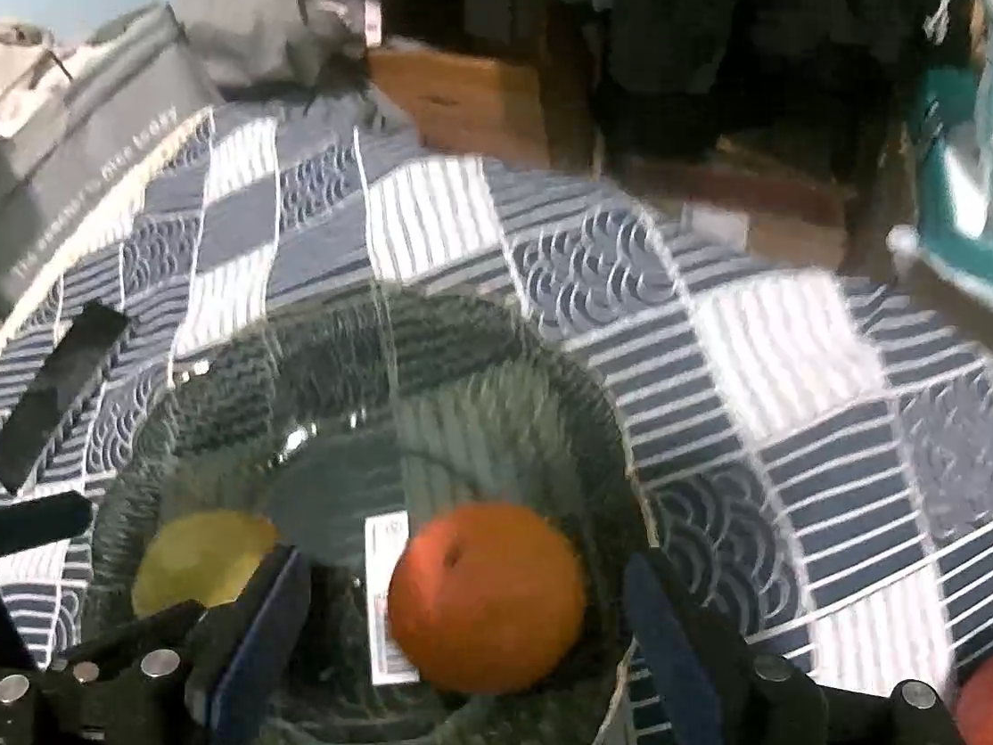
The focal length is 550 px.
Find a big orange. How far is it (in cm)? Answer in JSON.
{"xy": [489, 585], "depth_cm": 15.8}
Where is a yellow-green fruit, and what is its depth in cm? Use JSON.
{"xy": [202, 557], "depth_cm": 18.5}
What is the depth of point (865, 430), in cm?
18.2
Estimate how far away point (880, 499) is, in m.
0.172
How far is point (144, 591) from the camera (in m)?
0.188
